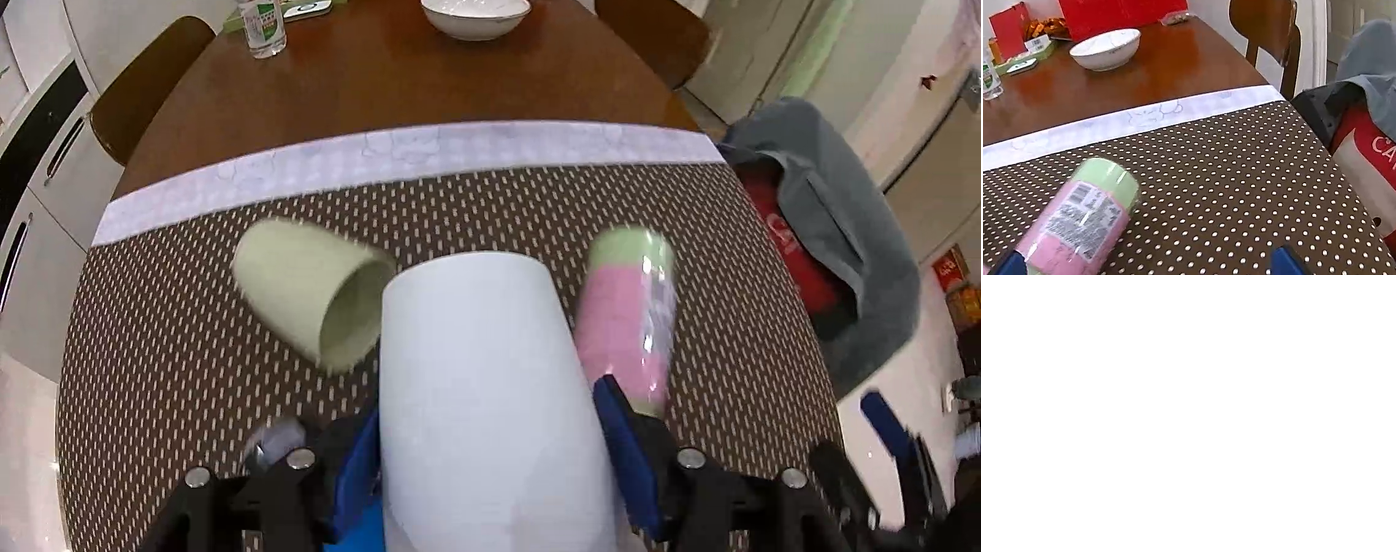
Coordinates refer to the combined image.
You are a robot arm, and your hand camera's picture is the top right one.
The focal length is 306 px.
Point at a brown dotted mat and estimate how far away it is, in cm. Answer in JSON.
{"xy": [1196, 254], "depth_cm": 25.2}
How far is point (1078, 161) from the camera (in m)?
0.403
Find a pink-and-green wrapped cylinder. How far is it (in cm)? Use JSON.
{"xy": [1080, 240], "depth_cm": 22.2}
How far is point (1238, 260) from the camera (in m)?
0.236
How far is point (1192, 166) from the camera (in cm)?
34.2
